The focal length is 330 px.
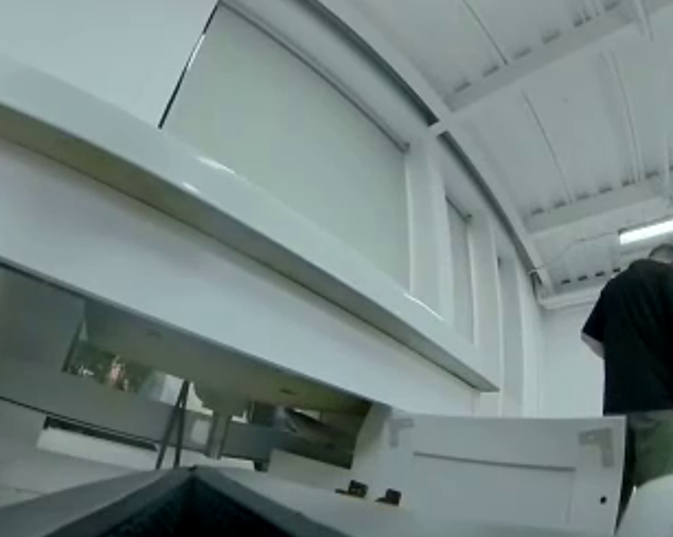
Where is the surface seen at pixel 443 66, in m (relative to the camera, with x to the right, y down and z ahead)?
(0.820, -1.361, 2.282)

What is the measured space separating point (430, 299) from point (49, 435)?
182.2cm

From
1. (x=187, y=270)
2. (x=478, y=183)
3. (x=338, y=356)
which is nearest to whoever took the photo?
(x=187, y=270)

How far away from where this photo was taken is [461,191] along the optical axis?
2937 millimetres

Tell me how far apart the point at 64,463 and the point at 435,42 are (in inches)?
109.93

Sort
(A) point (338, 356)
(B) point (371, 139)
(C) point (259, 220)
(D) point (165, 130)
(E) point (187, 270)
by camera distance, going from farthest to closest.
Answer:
(B) point (371, 139) > (D) point (165, 130) > (A) point (338, 356) > (C) point (259, 220) > (E) point (187, 270)

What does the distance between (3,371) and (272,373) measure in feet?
1.574

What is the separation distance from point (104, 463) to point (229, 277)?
1.801ft

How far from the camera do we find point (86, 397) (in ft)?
1.489

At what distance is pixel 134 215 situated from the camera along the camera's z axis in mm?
227

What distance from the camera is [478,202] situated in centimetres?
305.0

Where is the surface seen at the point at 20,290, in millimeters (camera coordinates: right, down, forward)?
(-568, 28, 420)

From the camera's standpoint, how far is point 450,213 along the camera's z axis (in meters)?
2.913

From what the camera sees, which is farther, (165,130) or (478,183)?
(478,183)

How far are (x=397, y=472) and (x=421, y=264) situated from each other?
66.91 inches

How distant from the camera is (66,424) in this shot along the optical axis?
463 millimetres

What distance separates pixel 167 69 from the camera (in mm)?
848

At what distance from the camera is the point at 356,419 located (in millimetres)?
560

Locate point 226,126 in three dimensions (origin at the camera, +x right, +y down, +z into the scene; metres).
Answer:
(-0.386, -0.565, 1.205)

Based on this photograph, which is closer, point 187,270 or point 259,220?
point 187,270

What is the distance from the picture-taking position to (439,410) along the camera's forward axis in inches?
22.22

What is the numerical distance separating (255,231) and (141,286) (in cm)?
10.7

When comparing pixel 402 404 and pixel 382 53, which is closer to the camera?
pixel 402 404
